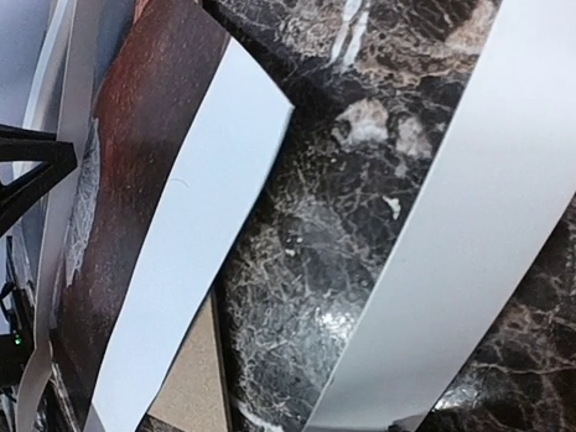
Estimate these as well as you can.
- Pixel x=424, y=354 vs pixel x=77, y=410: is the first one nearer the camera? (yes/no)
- yes
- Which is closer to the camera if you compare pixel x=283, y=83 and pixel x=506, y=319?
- pixel x=506, y=319
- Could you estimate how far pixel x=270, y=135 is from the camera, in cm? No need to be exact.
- 11 cm
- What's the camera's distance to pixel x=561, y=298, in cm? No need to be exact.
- 7 cm
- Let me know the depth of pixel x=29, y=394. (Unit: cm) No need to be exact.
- 30 cm
